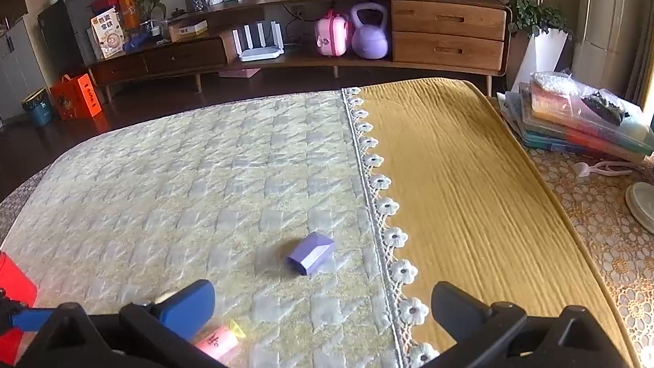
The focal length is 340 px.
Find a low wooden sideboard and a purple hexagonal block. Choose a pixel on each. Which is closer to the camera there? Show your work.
Low wooden sideboard: pixel (448, 30), depth ≈ 123.1 cm
Purple hexagonal block: pixel (315, 248), depth ≈ 25.3 cm
Depths: 25.3 < 123.1
Answer: purple hexagonal block
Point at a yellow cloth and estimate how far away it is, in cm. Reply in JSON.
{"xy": [485, 225], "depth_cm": 26.9}
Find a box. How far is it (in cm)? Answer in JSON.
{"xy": [74, 95], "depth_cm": 177.8}
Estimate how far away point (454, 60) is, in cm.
131.3
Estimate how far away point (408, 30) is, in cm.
128.3
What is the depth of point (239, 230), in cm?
29.7
